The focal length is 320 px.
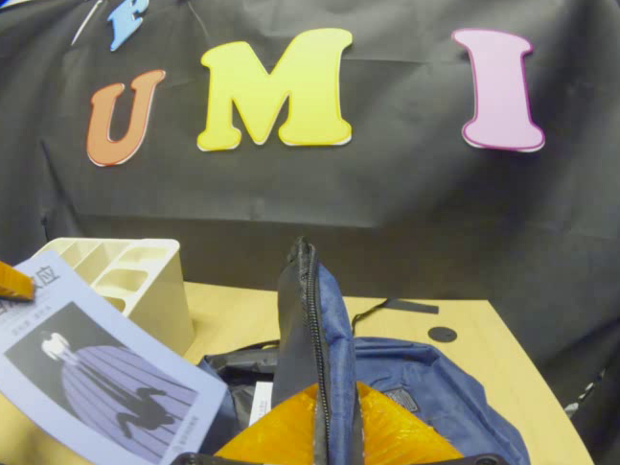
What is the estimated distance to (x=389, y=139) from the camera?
55.9 centimetres

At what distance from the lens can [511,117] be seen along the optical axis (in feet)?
1.532

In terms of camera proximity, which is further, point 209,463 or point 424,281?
point 424,281

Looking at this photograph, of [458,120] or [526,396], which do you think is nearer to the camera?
[526,396]

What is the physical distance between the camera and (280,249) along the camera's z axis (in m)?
0.669

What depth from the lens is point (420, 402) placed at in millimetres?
295

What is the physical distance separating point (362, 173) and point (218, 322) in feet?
1.396

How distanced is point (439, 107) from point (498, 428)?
579mm

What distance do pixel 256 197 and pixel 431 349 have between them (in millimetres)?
476

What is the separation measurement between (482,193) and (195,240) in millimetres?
636

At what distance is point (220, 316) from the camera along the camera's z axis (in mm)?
589

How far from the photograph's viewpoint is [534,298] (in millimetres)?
541

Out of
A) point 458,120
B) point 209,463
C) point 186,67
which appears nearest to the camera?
point 209,463

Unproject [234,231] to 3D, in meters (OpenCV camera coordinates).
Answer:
(-0.167, -0.006, 0.686)

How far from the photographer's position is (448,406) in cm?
27.7

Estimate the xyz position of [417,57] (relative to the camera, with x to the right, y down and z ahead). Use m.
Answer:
(0.199, -0.406, 0.512)

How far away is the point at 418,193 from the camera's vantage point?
56.5cm

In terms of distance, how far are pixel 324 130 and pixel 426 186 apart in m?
0.232

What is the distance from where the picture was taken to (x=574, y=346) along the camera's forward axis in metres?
0.502

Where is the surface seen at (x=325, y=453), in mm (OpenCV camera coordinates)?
(3, 77, 75)

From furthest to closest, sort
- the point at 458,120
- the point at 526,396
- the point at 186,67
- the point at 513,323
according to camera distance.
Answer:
the point at 186,67, the point at 513,323, the point at 458,120, the point at 526,396

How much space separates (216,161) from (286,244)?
0.877ft

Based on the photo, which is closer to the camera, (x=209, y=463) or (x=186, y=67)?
(x=209, y=463)
